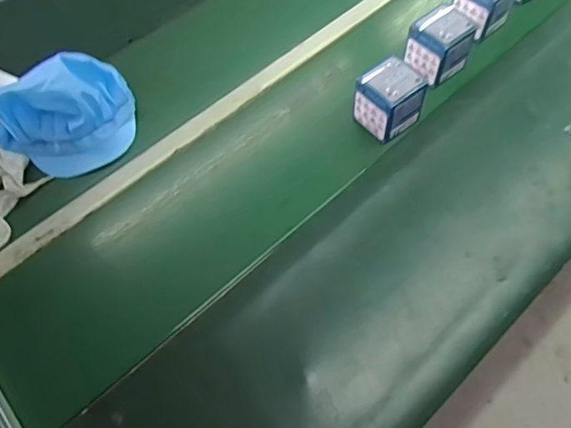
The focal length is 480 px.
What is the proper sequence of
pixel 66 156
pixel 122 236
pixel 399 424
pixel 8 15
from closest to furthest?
1. pixel 399 424
2. pixel 122 236
3. pixel 66 156
4. pixel 8 15

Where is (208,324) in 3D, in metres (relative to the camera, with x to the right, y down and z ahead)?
(-0.104, 0.150, 0.649)

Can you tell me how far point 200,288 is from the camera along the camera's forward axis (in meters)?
0.772

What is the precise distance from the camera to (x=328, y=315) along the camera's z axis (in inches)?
26.09

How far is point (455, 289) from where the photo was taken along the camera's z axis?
0.670 metres

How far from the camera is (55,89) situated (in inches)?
30.98

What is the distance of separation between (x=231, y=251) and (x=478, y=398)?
86.6 centimetres

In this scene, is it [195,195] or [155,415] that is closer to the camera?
[155,415]

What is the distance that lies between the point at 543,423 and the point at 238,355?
0.996m

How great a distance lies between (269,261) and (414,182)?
0.852 ft

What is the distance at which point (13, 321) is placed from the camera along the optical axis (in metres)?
0.717

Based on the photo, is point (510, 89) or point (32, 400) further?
point (510, 89)

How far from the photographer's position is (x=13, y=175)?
844 mm

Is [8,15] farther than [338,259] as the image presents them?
Yes

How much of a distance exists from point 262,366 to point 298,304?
9.6 centimetres

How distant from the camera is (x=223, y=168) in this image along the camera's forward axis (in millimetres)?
829

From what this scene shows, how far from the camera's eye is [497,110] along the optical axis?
31.31 inches

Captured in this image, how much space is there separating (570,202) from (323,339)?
422 millimetres

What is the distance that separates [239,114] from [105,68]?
25.8 centimetres

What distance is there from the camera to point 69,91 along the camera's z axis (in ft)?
2.628

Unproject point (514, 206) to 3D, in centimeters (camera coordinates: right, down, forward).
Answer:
(34.7, -1.2, 71.8)

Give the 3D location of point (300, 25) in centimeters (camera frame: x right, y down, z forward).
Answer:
(3.6, -44.7, 112.7)

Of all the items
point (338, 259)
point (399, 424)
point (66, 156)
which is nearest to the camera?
point (399, 424)
